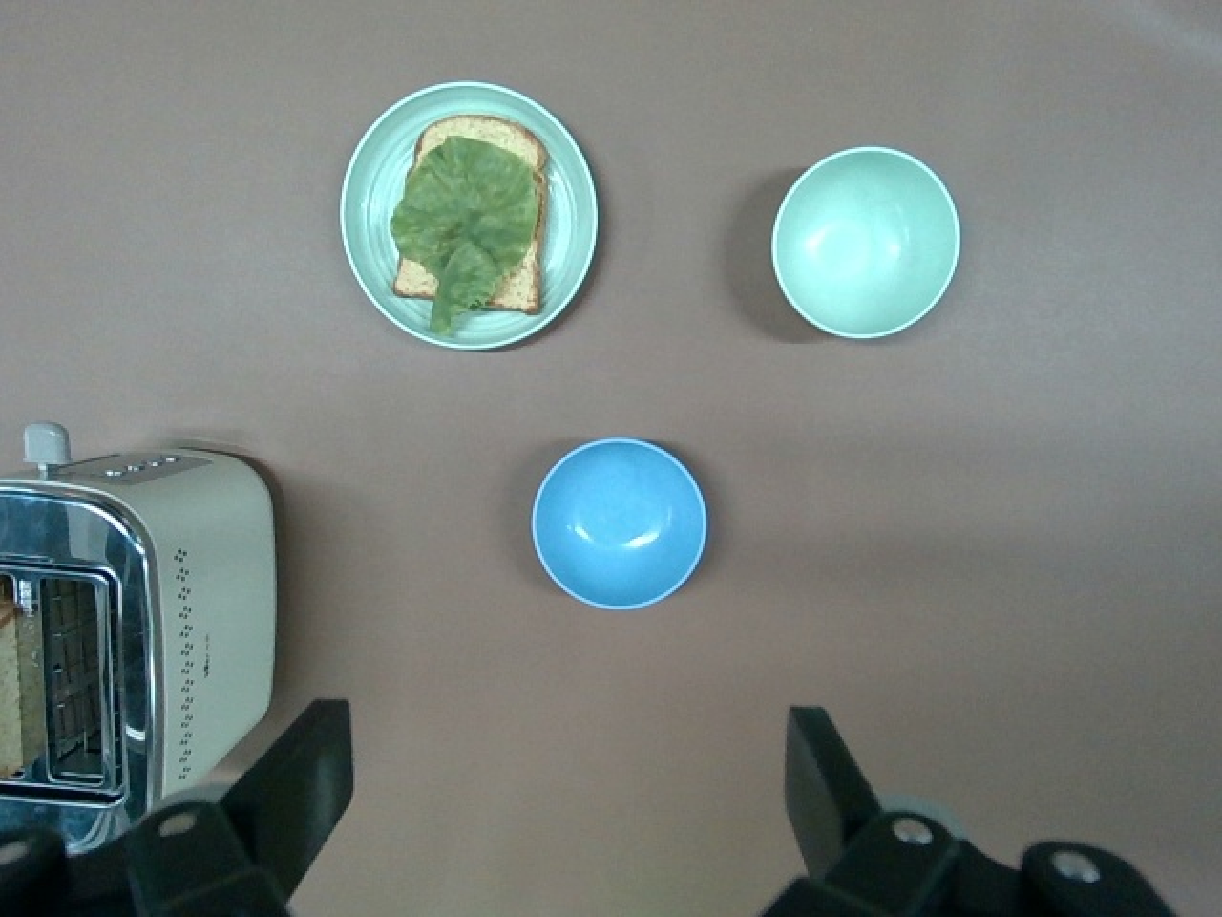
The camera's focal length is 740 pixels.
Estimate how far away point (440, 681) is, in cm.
65.4
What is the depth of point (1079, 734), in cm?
63.7
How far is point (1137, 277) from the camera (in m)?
0.58
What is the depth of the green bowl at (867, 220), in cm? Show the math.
Real size ≈ 13.7 cm
Opposite edges: (865, 148), (865, 337)
Size in pixels = 337 - 148 = 189 px
Depth = focal length * real size / size in pixels = 740 * 13.7 / 189 = 53.6 cm
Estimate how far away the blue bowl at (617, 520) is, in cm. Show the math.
Real size ≈ 13.7 cm
Opposite edges: (533, 523), (705, 523)
Size in pixels = 705 - 533 = 172 px
Depth = focal length * real size / size in pixels = 740 * 13.7 / 172 = 58.9 cm
